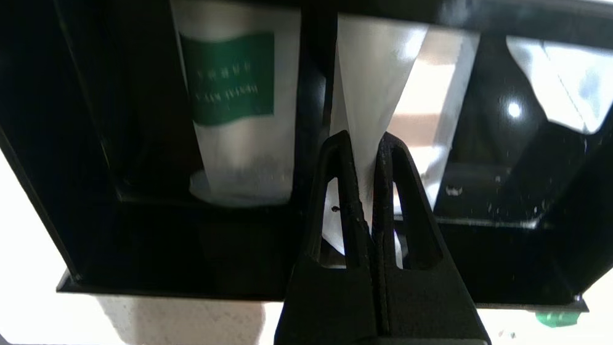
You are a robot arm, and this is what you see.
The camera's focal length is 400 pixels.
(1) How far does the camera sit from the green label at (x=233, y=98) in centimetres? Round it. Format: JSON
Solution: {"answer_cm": 12}
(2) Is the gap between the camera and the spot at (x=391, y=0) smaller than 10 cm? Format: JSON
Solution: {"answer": true}
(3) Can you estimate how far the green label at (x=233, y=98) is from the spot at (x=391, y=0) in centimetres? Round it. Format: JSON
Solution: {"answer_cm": 7}
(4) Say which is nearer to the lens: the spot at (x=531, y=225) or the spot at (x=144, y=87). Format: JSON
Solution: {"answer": "spot at (x=144, y=87)"}
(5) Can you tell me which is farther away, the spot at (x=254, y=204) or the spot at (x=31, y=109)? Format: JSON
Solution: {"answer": "spot at (x=254, y=204)"}
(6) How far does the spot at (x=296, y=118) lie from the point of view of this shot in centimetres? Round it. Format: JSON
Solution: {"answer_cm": 14}
